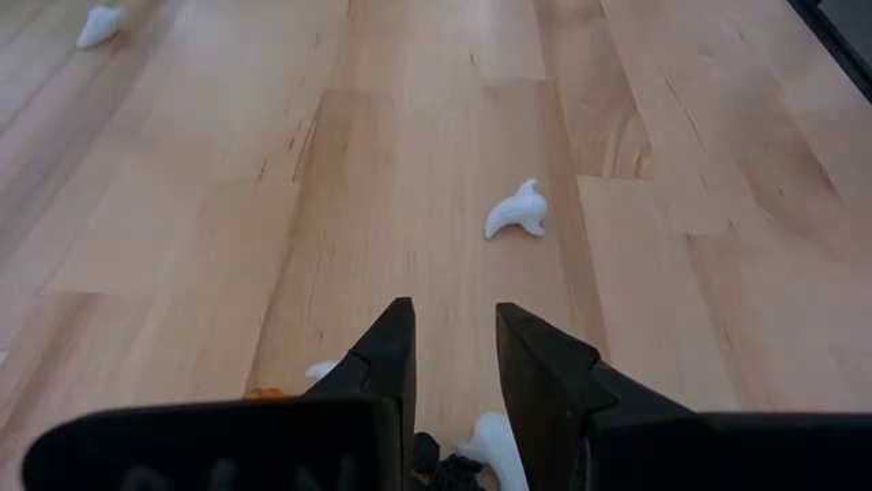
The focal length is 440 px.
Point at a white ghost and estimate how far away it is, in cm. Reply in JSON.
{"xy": [91, 33], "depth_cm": 27.4}
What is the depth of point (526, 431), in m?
0.086
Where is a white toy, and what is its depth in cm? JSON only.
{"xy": [522, 209], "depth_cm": 20.2}
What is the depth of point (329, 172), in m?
0.222
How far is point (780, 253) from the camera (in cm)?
20.4
